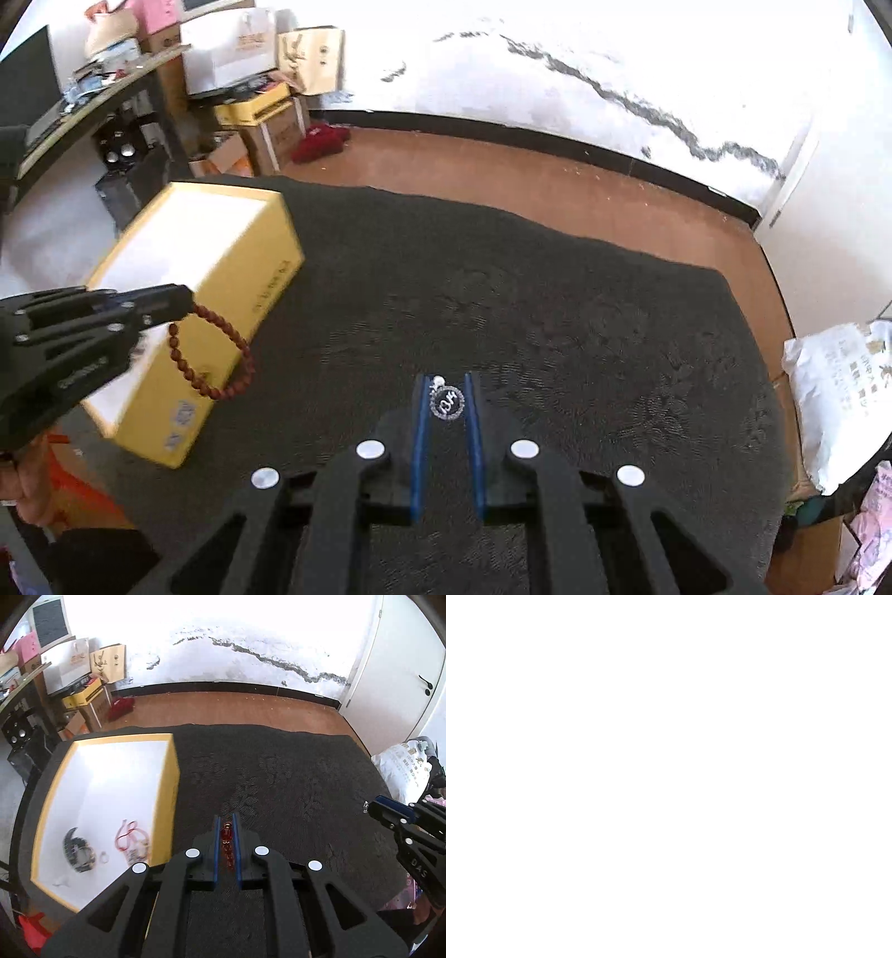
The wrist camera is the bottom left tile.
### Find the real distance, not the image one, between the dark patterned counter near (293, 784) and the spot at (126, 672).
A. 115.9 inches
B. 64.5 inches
B.

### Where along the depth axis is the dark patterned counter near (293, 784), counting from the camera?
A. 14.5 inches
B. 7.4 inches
A.

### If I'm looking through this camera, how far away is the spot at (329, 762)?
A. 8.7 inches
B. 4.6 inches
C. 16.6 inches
C.

